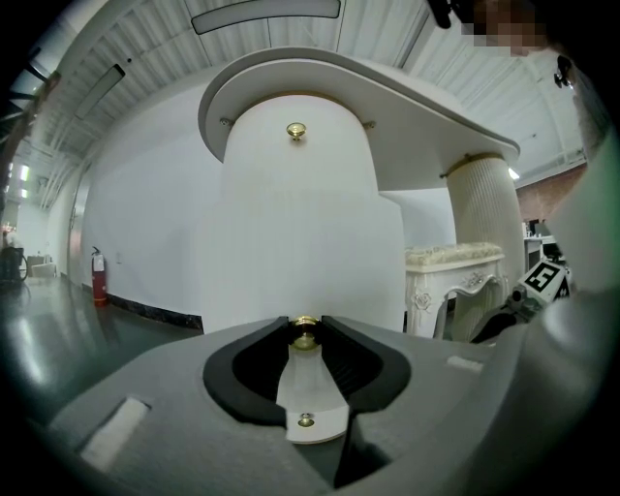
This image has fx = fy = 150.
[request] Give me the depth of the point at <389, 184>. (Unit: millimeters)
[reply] 604 millimeters
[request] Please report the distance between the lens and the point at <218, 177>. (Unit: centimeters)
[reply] 71.5 centimeters
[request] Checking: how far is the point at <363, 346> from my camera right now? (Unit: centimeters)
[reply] 6.2 centimeters
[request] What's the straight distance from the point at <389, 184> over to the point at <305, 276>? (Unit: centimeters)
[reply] 69.1 centimeters
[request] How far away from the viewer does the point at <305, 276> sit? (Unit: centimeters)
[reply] 12.0 centimeters
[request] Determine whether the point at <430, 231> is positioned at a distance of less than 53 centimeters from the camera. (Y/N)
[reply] N
